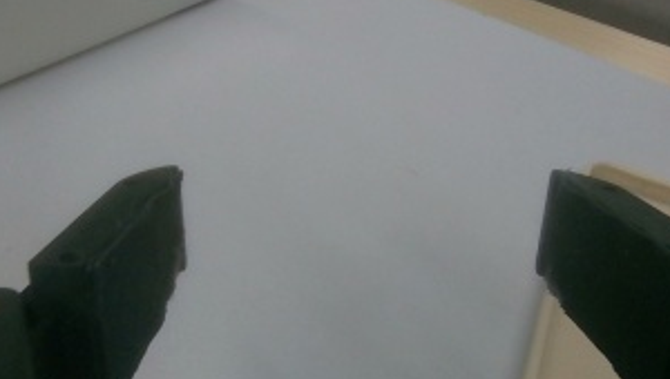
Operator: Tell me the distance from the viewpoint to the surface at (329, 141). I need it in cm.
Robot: Around 27.9 centimeters.
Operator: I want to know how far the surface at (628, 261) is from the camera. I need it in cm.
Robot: Around 7.7 centimeters.
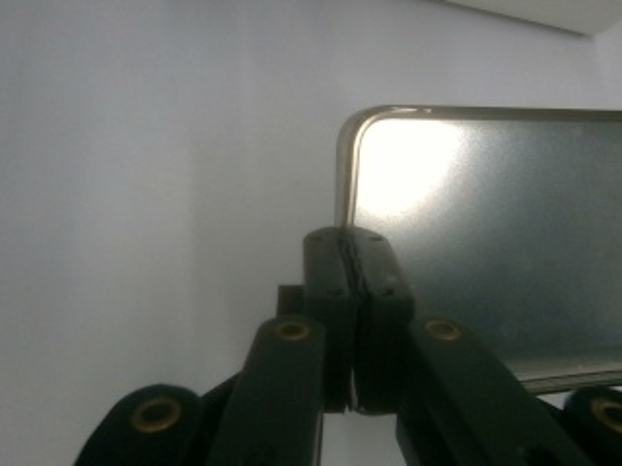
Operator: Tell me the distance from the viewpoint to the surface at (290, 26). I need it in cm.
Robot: Around 21.8 centimeters.
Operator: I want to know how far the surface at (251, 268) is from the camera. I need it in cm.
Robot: Around 17.1 centimeters.
